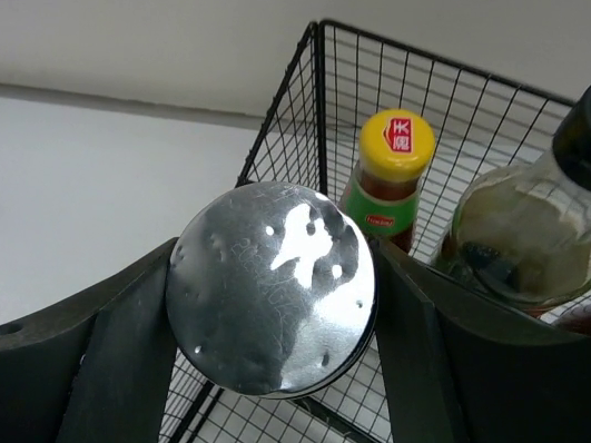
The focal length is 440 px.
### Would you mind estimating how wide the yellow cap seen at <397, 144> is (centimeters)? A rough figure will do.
Approx. 3 cm.

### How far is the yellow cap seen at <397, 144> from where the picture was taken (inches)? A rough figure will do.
Approx. 7 in.

